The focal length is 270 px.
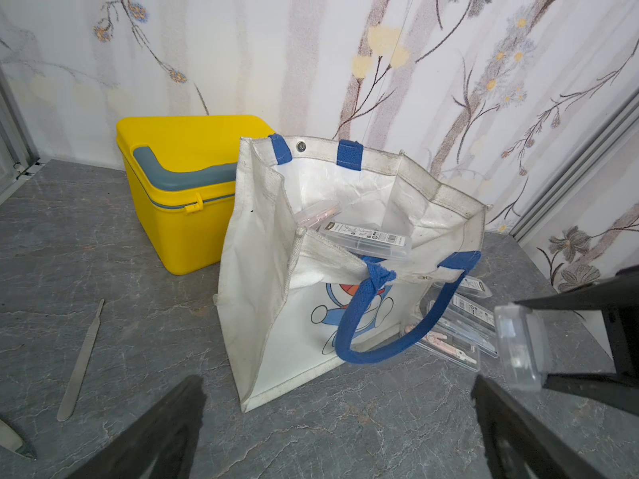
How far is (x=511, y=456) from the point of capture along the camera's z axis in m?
0.071

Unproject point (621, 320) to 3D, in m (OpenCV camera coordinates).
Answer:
(0.222, 0.056, 0.182)

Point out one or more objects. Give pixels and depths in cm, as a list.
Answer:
- grey handle [178,181]: 30.5 cm

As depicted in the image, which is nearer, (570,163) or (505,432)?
(505,432)

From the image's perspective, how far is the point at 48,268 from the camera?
357mm

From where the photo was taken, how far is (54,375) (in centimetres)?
28.7

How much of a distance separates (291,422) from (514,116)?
28.02 inches

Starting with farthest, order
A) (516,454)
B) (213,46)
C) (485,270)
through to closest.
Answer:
1. (485,270)
2. (213,46)
3. (516,454)

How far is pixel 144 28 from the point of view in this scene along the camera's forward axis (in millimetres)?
413

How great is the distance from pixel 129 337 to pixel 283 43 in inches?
17.89

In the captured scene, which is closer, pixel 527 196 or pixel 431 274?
pixel 431 274

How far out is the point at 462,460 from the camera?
0.327 meters

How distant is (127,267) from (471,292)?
1.967 ft

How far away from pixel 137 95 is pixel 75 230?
8.89 inches

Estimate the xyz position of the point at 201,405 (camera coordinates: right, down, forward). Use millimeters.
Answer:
(-43, 57, 102)

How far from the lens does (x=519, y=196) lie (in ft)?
2.388

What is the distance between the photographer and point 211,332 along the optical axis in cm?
35.3

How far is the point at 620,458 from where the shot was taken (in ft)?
1.258
